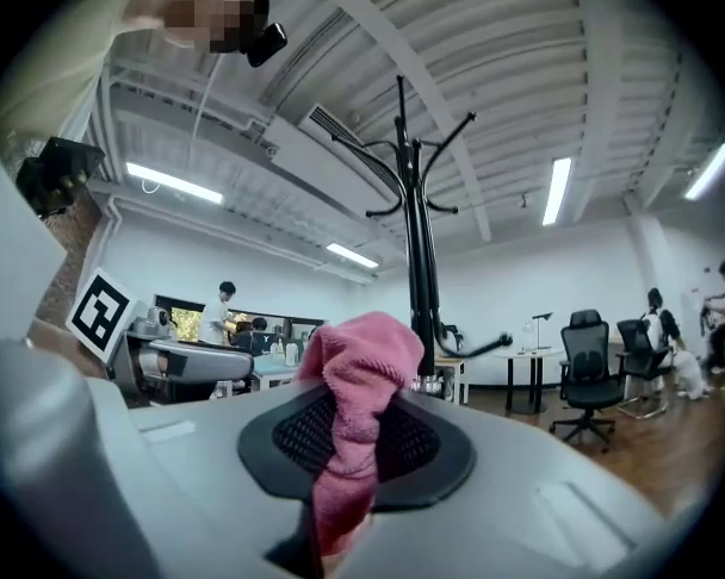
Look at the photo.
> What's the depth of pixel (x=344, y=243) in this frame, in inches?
153.2 inches
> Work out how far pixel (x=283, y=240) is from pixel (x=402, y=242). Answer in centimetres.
246.2 centimetres
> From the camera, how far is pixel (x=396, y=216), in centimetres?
288.6 centimetres
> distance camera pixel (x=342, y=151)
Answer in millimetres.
1443 millimetres
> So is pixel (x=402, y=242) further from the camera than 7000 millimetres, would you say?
No
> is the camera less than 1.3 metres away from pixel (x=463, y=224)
No
